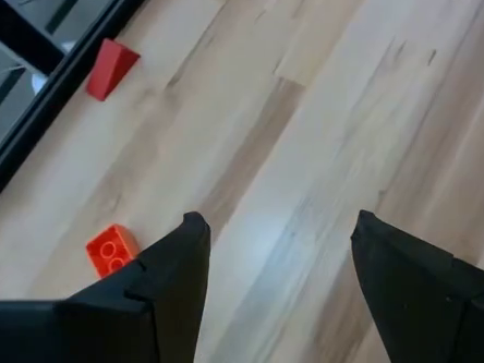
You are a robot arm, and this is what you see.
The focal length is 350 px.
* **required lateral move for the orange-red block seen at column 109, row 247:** Left
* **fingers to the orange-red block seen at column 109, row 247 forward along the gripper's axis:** 6.1 inches
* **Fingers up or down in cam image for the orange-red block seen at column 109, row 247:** Down
